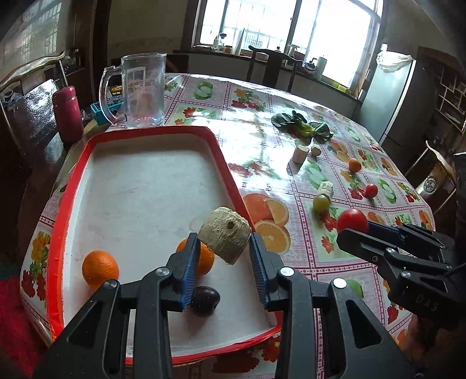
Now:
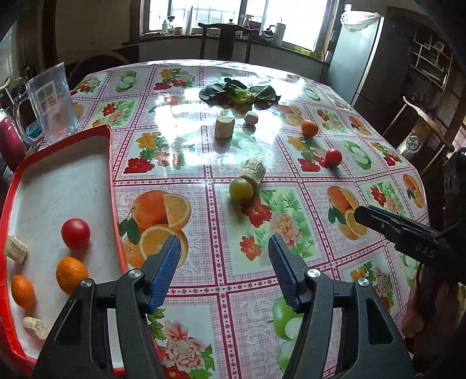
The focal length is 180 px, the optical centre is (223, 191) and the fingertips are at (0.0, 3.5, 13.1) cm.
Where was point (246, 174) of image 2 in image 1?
[325, 193]
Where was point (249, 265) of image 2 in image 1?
[327, 256]
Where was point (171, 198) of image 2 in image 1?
[273, 202]
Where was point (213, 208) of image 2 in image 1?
[303, 214]
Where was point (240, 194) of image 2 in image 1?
[322, 206]
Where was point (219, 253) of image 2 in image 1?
[309, 246]
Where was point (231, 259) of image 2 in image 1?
[317, 251]
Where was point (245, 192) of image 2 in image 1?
[325, 206]
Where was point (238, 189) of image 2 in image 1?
[320, 202]
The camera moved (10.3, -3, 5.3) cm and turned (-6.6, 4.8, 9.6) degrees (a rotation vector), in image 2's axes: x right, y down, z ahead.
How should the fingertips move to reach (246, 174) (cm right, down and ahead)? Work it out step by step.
Same point in image 1: (325, 193)
Lens distortion: too large to triangulate
Depth by eye ≈ 19.6 cm
Right of the camera = (x - centre x) * depth / focal length = (246 - 223) * 19.6 / 180 = 2.5 cm
Down from the camera = (y - centre y) * depth / focal length = (174 - 191) * 19.6 / 180 = -1.9 cm
Offset = (right, down, depth) - fingertips = (2.5, -1.9, 19.6) - (0.0, 3.5, 13.1) = (2.5, -5.4, 6.5) cm
Between the fingers? no
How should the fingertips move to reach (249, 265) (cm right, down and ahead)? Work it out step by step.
Same point in image 1: (327, 256)
Lens distortion: too large to triangulate
Depth by eye ≈ 15.7 cm
Right of the camera ≈ 2.4 cm
Down from the camera ≈ 6.9 cm
Offset = (right, down, depth) - fingertips = (2.4, 6.9, 15.7) - (0.0, 3.5, 13.1) = (2.4, 3.4, 2.6) cm
Between the fingers? no
